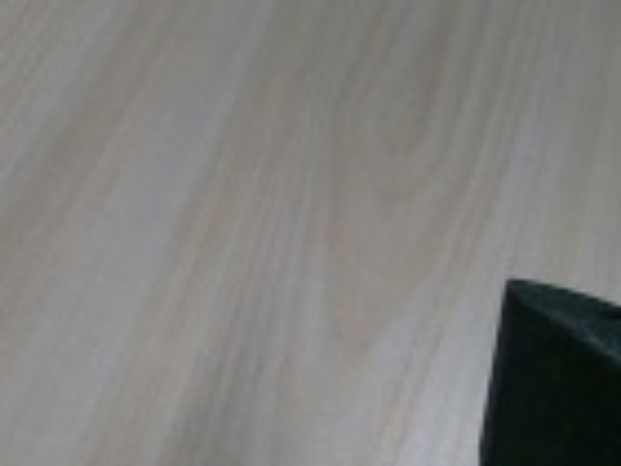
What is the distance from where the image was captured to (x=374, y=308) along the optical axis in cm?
18.6

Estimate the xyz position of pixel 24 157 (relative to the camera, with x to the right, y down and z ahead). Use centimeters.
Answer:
(-5.6, -1.5, 18.2)

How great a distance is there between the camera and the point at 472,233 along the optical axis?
0.666 feet

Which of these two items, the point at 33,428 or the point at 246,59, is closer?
the point at 33,428

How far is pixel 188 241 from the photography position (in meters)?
0.182

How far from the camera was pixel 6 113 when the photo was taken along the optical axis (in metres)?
0.188

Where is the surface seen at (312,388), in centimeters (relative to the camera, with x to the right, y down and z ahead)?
(0.0, 2.7, 17.2)

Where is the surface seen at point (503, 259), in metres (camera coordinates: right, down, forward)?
(0.037, 0.006, 0.201)

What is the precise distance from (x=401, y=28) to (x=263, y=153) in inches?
2.13

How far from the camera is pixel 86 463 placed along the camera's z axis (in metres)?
0.151

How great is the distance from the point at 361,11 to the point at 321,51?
0.060 feet

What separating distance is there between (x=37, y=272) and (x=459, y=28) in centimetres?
12.1

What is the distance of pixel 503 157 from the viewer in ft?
0.714

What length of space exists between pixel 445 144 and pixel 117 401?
95mm

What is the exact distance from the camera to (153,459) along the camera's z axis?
0.155 meters

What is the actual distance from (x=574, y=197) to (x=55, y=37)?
0.114m

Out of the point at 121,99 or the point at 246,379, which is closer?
the point at 246,379

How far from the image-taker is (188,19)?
0.217 metres

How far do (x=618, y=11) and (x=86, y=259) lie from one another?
0.504 ft

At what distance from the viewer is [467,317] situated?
0.625 ft
